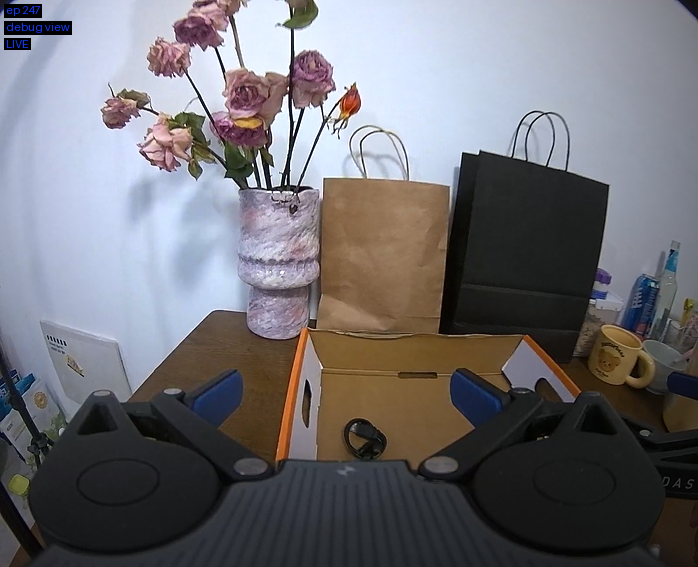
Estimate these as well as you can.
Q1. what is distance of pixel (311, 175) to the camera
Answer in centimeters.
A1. 52.7 cm

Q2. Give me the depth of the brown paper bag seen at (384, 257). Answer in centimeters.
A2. 49.9 cm

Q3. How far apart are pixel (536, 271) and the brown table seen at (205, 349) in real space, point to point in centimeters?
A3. 52.4 cm

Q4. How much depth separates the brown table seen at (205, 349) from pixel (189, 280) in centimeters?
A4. 14.9 cm

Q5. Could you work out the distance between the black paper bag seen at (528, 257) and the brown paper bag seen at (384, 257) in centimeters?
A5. 22.5 cm

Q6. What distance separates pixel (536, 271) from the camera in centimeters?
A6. 44.0 cm

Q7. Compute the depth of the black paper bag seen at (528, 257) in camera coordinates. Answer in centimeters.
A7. 43.6 cm

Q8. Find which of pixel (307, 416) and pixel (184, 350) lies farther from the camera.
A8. Pixel (184, 350)

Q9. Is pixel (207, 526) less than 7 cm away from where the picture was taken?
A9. Yes

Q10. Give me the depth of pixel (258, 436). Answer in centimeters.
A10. 31.6 cm

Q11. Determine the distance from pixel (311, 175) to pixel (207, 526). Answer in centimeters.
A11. 54.2 cm

